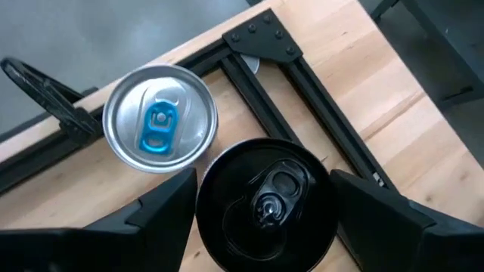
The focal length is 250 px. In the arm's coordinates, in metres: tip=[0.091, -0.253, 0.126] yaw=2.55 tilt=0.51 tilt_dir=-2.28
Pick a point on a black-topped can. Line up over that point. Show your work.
Black-topped can: pixel (266, 198)
Going straight down, the gripper lands at: (270, 177)
Error right in the image ≈ -0.004 m
Error up in the image ≈ -0.009 m
Image right, in the arm's axes = (cos(yaw), sin(yaw)) = (cos(2.55), sin(2.55)) = (-0.830, 0.558)
Image up, in the arm's axes = (-sin(yaw), cos(yaw)) = (-0.558, -0.830)
Move = error right * image right + error up * image up = -0.004 * (-0.830, 0.558) + (-0.009) * (-0.558, -0.830) = (0.008, 0.005) m
New position = tip + move = (0.091, -0.253) + (0.008, 0.005) = (0.099, -0.248) m
Length of the move = sqrt(0.008^2 + 0.005^2) = 0.009 m
Lined up already (within 0.02 m)? 0.009 < 0.02, so yes
